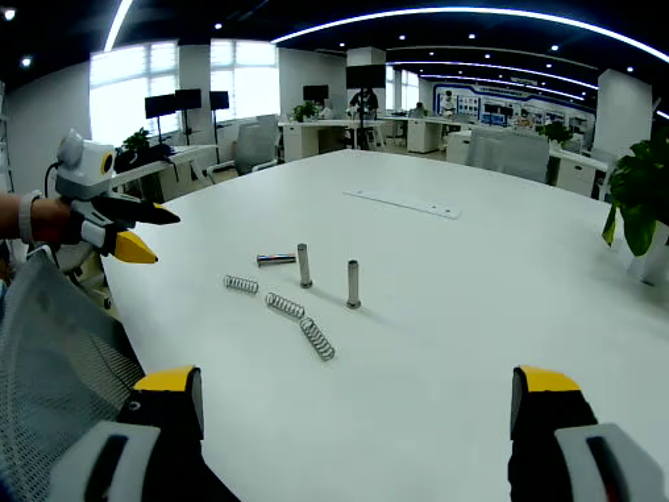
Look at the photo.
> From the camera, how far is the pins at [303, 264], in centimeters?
Roughly 34.8cm from the viewpoint.
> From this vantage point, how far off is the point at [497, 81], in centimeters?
Close to 503.1cm.
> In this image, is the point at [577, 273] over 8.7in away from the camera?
yes
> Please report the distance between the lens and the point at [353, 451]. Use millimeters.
About 172mm.
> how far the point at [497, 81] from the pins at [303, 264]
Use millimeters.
Roughly 7497mm.
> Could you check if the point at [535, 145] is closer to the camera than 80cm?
no
